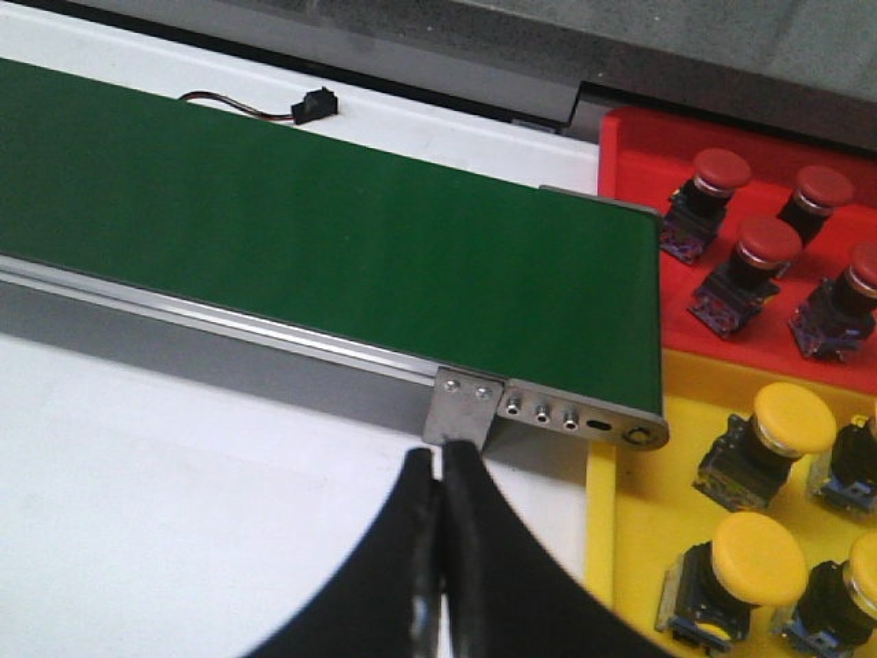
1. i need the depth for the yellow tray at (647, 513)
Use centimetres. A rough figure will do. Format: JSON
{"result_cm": 36}
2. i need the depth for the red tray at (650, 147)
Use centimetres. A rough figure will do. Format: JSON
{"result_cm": 57}
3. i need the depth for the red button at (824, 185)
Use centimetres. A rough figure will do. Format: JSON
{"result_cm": 44}
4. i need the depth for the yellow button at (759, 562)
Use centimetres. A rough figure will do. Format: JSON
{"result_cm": 27}
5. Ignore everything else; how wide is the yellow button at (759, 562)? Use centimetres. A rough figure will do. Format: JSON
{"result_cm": 4}
